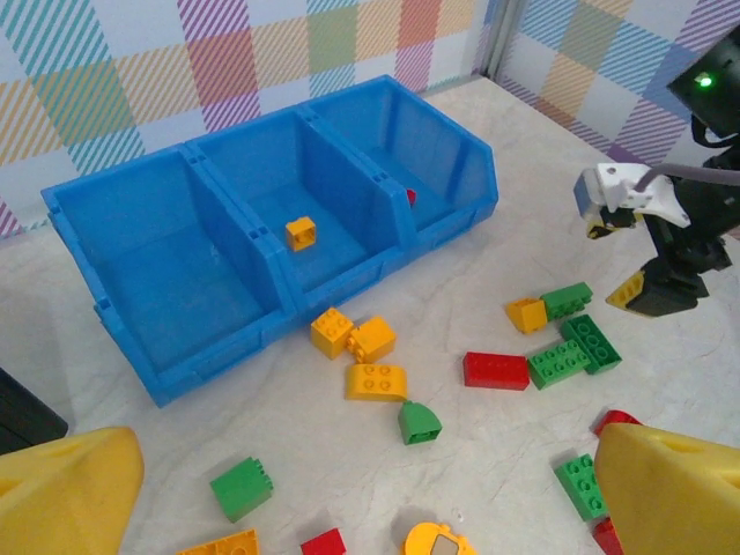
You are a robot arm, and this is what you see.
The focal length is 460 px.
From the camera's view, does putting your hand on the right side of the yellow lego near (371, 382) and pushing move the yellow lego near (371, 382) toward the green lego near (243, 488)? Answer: Yes
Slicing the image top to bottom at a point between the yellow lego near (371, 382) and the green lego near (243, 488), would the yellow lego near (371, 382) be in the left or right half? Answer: Right
